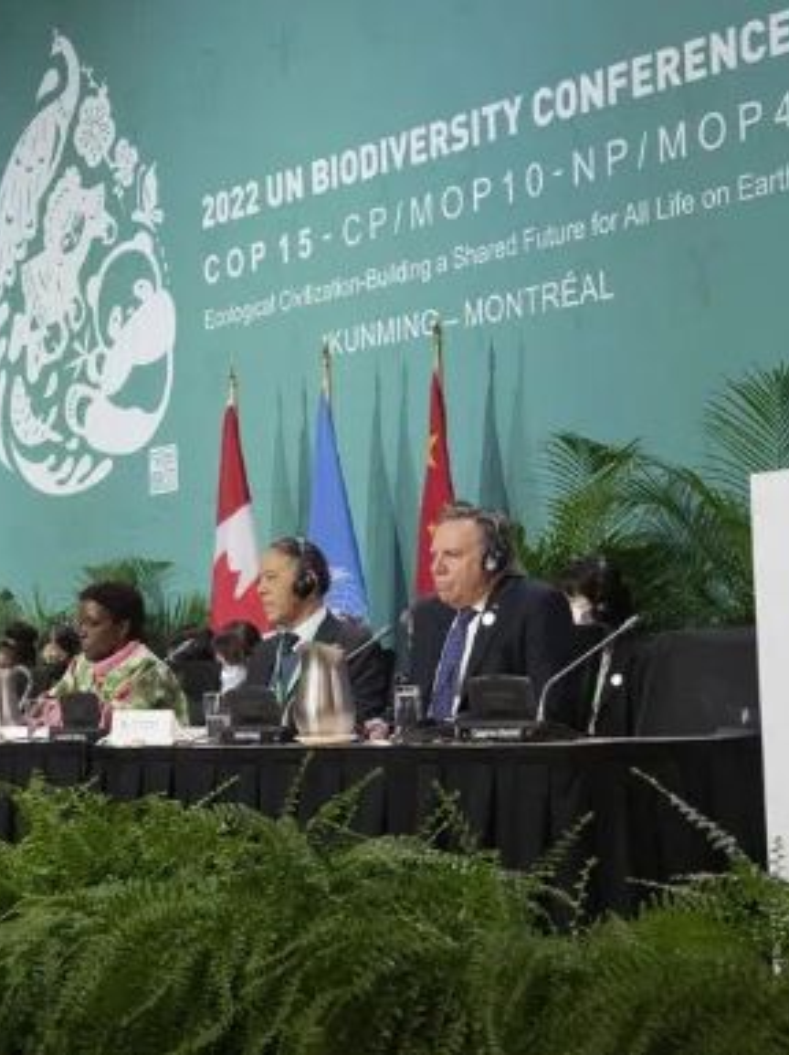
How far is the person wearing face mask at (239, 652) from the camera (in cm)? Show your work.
Edges: (244, 621), (220, 690)
Physical size ≈ 18.3 cm
Size in pixels = √((244 − 220)² + (690 − 621)²) = 73 px
Focal length ≈ 2380 px
Distance from the camera = focal length × physical size ÷ size in pixels = 2380 × 18.3 ÷ 73 = 596.6 cm
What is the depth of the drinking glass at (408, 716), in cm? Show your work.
Edges: (407, 683), (407, 741)
Physical size ≈ 9.7 cm
Size in pixels = 741 − 683 = 58 px
Distance from the camera = focal length × physical size ÷ size in pixels = 2380 × 9.7 ÷ 58 = 398.0 cm
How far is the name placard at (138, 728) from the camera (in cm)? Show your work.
Edges: (108, 730), (181, 730)
Physical size ≈ 12.8 cm
Size in pixels = 181 − 108 = 73 px
Distance from the camera = focal length × physical size ÷ size in pixels = 2380 × 12.8 ÷ 73 = 417.3 cm
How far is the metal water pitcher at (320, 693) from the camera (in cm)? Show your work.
Edges: (317, 642), (326, 743)
Physical size ≈ 16.8 cm
Size in pixels = √((326 − 317)² + (743 − 642)²) = 101 px
Distance from the camera = focal length × physical size ÷ size in pixels = 2380 × 16.8 ÷ 101 = 395.9 cm
